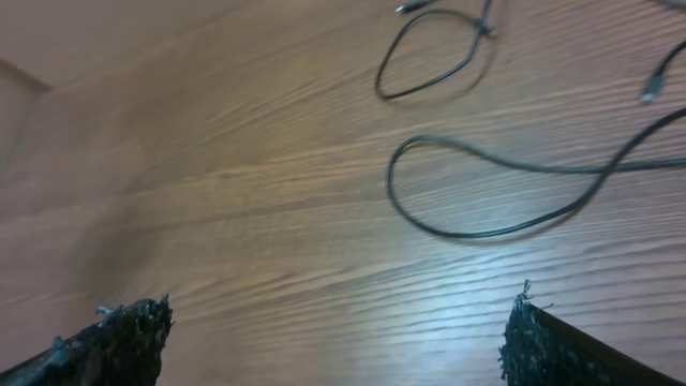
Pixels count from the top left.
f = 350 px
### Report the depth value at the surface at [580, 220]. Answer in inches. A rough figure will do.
12 in

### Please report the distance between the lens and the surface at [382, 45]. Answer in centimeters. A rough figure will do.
49 cm

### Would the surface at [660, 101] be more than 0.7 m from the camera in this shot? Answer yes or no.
no

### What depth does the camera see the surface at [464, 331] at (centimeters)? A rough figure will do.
32 cm

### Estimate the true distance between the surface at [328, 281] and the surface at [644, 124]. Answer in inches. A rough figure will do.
14 in

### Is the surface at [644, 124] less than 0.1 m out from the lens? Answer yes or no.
no

